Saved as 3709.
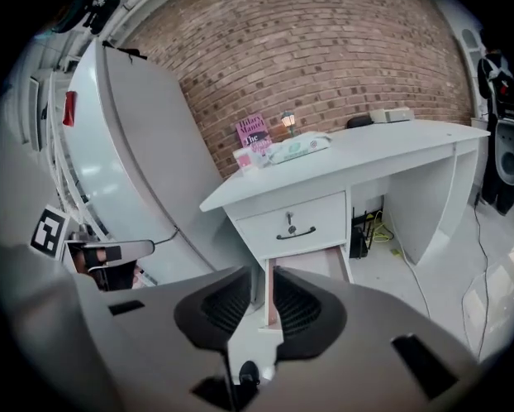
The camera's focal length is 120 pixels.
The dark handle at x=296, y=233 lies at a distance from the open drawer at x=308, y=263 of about 24 cm.
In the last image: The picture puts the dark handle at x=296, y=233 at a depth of 35 cm.
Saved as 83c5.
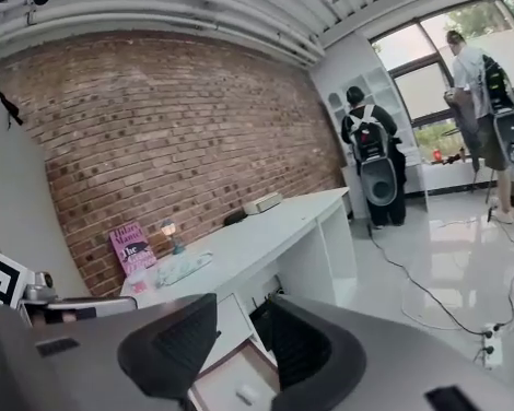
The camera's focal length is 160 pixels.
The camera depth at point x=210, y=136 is 111 cm.
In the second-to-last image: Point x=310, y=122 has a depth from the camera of 62 cm.
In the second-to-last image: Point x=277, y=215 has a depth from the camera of 32 cm.
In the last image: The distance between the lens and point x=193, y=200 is 97 cm.
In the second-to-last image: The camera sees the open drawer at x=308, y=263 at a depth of 48 cm.
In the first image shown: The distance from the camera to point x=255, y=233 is 37 cm.
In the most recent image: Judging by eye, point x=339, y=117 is 231 cm from the camera.
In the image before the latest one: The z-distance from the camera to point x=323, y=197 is 28 cm.
